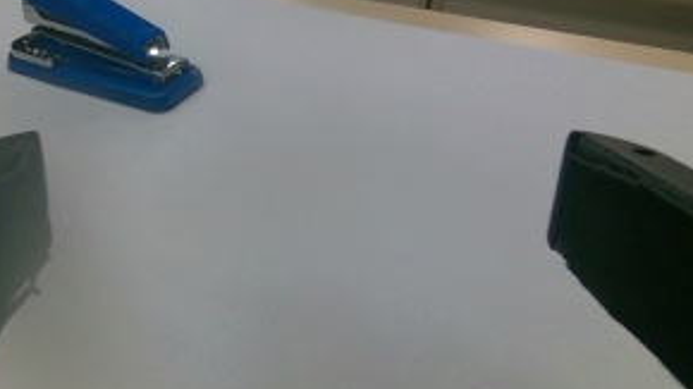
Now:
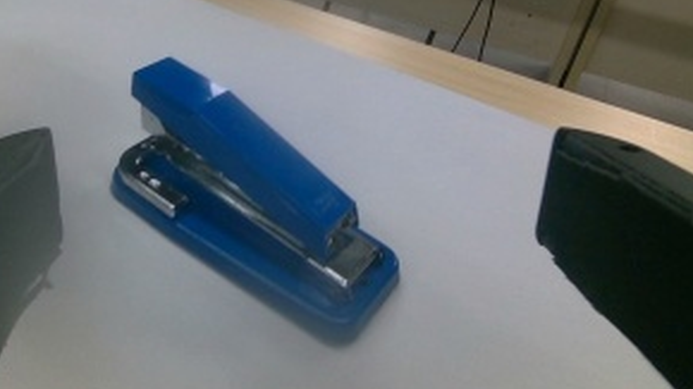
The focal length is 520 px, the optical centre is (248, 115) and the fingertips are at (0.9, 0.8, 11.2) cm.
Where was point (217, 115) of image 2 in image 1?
out of view
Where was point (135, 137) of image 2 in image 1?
[22, 32]
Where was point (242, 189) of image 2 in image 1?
[94, 36]
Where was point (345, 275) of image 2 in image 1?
[161, 71]
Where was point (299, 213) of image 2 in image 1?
[127, 38]
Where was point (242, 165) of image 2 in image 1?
[88, 19]
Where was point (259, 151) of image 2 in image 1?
[100, 9]
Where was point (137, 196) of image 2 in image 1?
[24, 63]
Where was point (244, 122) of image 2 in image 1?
out of view
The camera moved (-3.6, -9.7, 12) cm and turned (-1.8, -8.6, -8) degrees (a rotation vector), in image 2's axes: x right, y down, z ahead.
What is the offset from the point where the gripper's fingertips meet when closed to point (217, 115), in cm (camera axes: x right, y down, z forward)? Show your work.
In image 1: out of view, so can't triangulate
Estimated depth ≈ 20.9 cm
Right of the camera = (x − centre x) × depth / focal length = (217 − 248) × 20.9 / 520 = -1.2 cm
Down from the camera = (y − centre y) × depth / focal length = (115 − 115) × 20.9 / 520 = 0.0 cm
From the fingertips = (right, down, depth) − fingertips = (-1.2, 0.0, 20.9) − (0.9, 0.8, 11.2) = (-2.1, -0.8, 9.7) cm
Would closing now pinch that exact spot? no
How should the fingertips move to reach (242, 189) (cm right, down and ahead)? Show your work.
In image 1: (94, 36)
Lens distortion: small
Corrected for the turn = (94, 36) rotated by (1.8, 8.6, 8) degrees = (188, 7)
Parallax in y = 7 − 189 = -182 px
Pixels from centre = 7 − 115 = -108 px
Depth = (focal length × move down − pixels from centre × move ahead) / parallax = (520 × (-9.7) − (-108) × 12) / (-182) = (-5044 − (-1296)) / (-182) = -3748 / (-182) = 20.6 cm
Right of the camera = (x − centre x) × depth / focal length = (242 − 248) × 20.6 / 520 = -0.2 cm
Down from the camera = (y − centre y) × depth / focal length = (189 − 115) × 20.6 / 520 = 2.9 cm
From the fingertips = (right, down, depth) − fingertips = (-0.2, 2.9, 20.6) − (0.9, 0.8, 11.2) = (-1.1, 2.1, 9.4) cm
Would closing now pinch that exact spot? no
